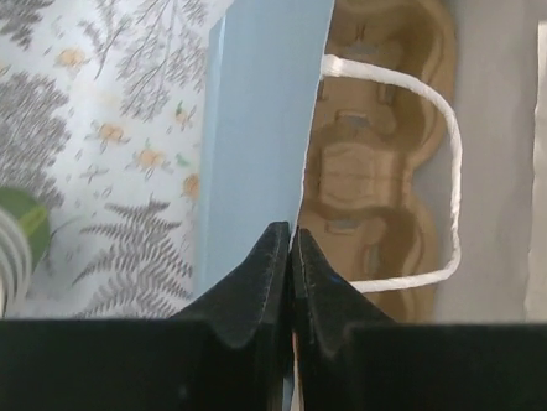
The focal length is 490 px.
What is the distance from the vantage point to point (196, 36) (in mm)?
378

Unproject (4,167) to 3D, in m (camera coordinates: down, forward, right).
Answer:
(-0.029, 0.371, -0.202)

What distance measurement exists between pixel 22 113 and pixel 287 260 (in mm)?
327

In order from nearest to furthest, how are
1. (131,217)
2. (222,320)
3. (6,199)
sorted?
1. (222,320)
2. (6,199)
3. (131,217)

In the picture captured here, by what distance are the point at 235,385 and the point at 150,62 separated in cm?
36.3

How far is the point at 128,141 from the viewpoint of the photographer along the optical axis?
0.384m

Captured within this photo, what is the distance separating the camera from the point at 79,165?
1.249ft

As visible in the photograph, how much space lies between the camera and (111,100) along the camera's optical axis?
1.233ft

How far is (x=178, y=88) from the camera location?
1.257 ft

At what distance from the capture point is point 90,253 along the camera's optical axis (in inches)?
15.59

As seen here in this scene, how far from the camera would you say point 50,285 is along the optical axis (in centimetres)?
39.5

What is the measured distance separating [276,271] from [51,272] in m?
0.341

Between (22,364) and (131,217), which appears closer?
(22,364)

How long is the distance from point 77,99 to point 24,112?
39 millimetres

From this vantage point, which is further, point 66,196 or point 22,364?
point 66,196

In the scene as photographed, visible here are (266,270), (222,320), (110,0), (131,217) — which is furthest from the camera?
(131,217)

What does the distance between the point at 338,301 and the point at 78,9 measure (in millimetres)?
353

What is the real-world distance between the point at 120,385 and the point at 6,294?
25.3cm

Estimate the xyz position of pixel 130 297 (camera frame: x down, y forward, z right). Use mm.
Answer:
(75, 409, -117)

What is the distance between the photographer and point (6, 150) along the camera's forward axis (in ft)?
1.209

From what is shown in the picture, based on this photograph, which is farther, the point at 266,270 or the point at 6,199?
the point at 6,199

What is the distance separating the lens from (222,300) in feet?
0.287

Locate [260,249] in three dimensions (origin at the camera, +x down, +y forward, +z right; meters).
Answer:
(0.010, 0.119, -0.003)
